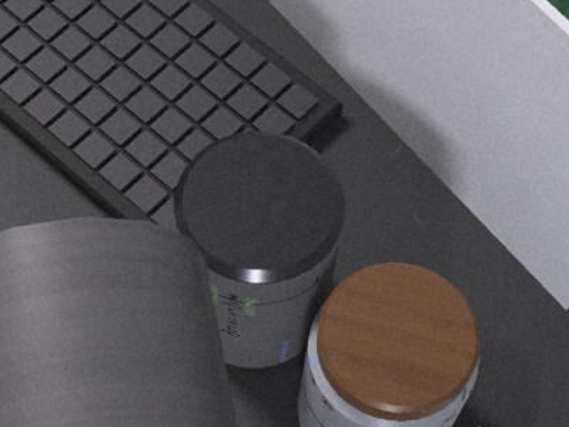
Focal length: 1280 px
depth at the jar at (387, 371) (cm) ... 53
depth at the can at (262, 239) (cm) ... 54
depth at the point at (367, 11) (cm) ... 65
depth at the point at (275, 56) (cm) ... 70
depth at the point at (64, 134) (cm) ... 67
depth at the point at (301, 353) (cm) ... 64
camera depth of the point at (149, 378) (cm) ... 32
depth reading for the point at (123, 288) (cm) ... 33
